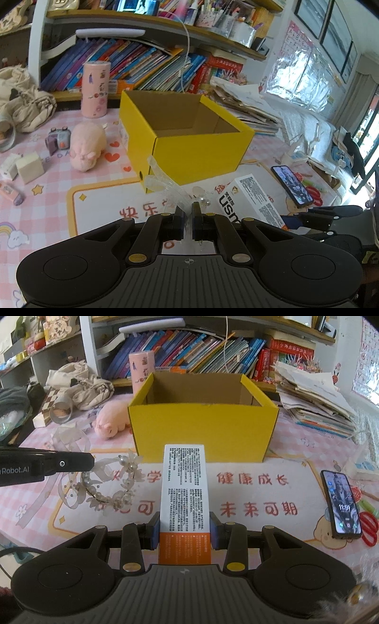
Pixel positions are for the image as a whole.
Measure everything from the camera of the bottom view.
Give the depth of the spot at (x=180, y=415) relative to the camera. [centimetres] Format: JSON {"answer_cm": 26.1}
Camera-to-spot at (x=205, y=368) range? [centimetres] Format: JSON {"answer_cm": 59.8}
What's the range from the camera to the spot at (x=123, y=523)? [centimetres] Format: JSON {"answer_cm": 24.6}
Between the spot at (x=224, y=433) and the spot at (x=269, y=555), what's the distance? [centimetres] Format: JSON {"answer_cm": 24.5}
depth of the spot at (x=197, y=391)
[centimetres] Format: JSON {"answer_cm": 43.0}
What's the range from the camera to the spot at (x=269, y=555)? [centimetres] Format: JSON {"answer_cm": 6.3}
